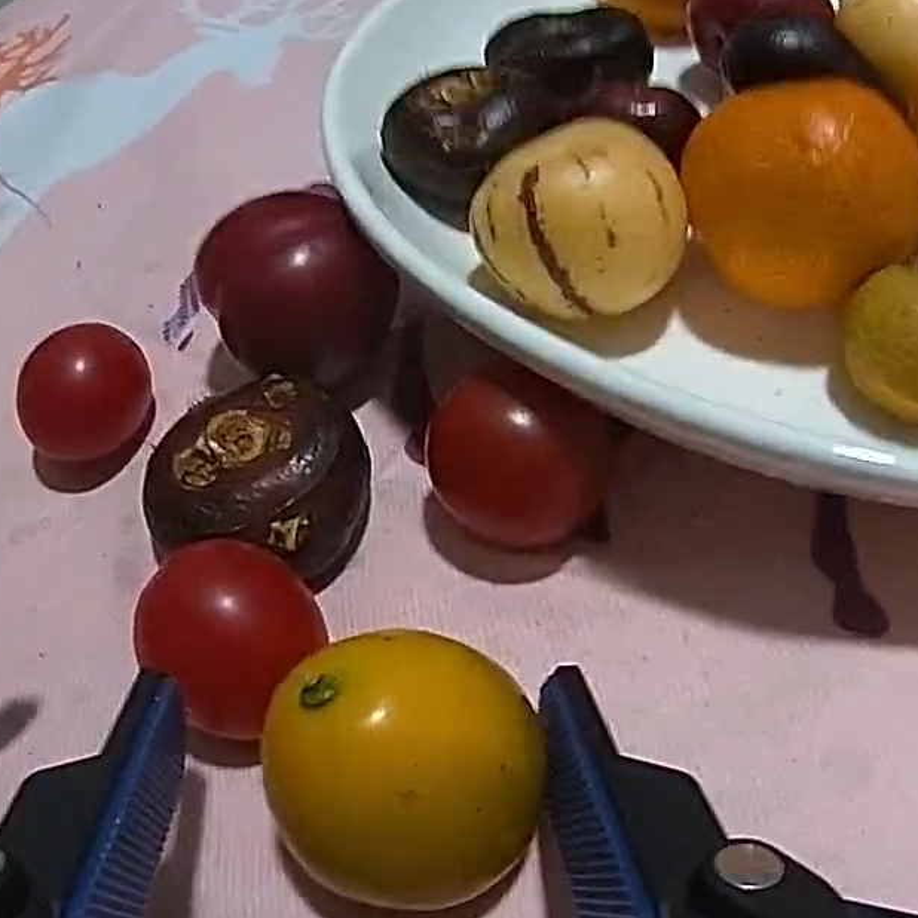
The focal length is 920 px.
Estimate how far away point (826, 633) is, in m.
0.129
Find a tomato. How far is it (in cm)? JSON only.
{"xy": [80, 395], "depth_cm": 18.0}
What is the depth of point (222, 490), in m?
0.152
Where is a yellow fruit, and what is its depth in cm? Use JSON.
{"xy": [403, 750], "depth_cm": 10.2}
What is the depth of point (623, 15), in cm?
20.4
